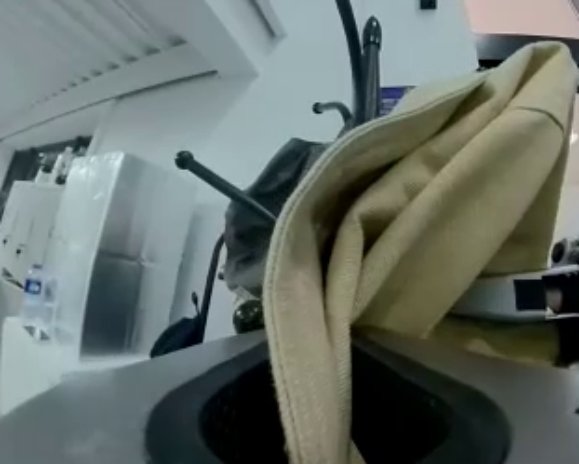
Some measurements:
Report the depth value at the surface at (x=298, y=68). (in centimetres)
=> 120.7cm
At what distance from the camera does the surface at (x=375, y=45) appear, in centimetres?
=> 29.1cm
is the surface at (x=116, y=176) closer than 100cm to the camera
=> yes
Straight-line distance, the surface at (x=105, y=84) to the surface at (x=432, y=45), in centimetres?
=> 231.4cm
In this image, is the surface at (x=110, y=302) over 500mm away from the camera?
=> yes
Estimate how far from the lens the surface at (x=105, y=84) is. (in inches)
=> 72.6in
